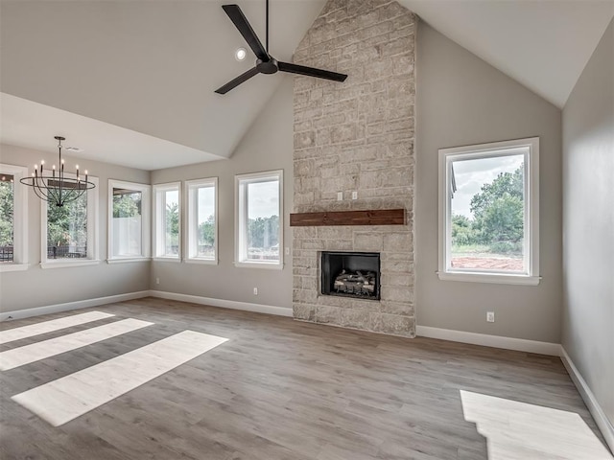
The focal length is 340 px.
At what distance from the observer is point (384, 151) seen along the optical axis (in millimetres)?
4477

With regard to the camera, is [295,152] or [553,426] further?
[295,152]

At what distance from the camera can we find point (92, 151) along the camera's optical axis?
563 centimetres

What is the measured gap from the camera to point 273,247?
18.6 ft

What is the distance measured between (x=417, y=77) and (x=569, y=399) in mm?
3777

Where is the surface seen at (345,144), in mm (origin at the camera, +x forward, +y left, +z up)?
(4789, -549, 1214)

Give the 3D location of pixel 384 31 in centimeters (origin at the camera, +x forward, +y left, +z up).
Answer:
(447, -102, 263)

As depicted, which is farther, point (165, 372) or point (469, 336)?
point (469, 336)

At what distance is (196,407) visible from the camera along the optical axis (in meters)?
2.60

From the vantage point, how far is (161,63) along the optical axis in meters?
4.03

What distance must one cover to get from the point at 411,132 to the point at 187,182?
4370mm

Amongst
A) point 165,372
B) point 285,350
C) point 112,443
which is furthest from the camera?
point 285,350

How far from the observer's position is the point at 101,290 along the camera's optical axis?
6.35m

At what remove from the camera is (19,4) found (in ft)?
9.31

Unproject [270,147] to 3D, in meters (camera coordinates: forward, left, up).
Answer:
(5.61, 0.61, 1.37)

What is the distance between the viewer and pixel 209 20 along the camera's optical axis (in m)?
4.01

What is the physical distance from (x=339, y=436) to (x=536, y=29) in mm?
3374

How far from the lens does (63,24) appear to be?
10.3 feet

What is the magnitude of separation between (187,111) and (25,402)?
3.75 meters

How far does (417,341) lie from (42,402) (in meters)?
3.73

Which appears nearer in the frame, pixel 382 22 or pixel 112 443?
pixel 112 443

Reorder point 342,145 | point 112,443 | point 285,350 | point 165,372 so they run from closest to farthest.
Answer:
point 112,443 < point 165,372 < point 285,350 < point 342,145

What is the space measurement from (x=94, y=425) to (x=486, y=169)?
14.8 feet
